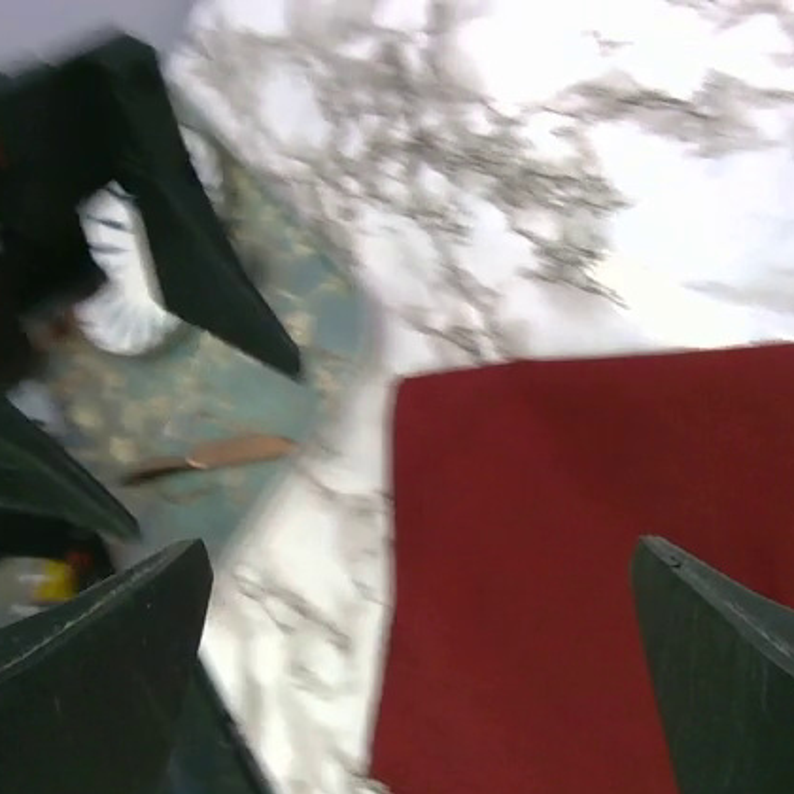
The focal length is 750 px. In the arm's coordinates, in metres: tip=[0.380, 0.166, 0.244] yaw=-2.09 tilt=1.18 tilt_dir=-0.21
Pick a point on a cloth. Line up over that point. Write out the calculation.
Cloth: at (520, 736)
Going straight down, the gripper lands at: (740, 583)
Gap right in the picture ~ -0.115 m
Gap up in the picture ~ -0.074 m
Picture right, in the arm's axes = (cos(yaw), sin(yaw)) = (cos(-2.09), sin(-2.09)) = (-0.496, -0.868)
Picture up, in the arm's axes = (-sin(yaw), cos(yaw)) = (0.868, -0.496)
Move = gap right * picture right + gap up * picture up = -0.115 * (-0.496, -0.868) + (-0.074) * (0.868, -0.496) = (-0.007, 0.137) m
Goal = tip + move = (0.380, 0.166) + (-0.007, 0.137) = (0.373, 0.303) m
Length of the move = sqrt((-0.007)**2 + 0.137**2) = 0.137 m
Lined up before the move (within 0.02 m)? 0.137 >= 0.02, so no
